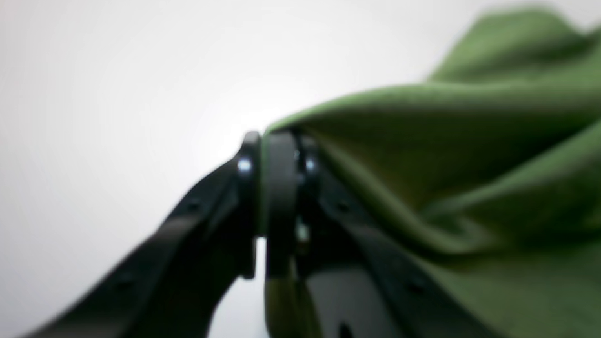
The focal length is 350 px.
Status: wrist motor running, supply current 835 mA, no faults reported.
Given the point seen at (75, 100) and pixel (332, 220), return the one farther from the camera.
the point seen at (75, 100)
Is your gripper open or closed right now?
It looks closed, with its fingers together at the green fabric.
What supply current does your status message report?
835 mA
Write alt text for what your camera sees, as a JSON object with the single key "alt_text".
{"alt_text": "Blurry close-up of dark gripper fingers against draped green fabric, with a plain pale surface behind."}
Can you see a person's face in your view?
No, there's no face in view.
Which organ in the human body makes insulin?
The pancreas
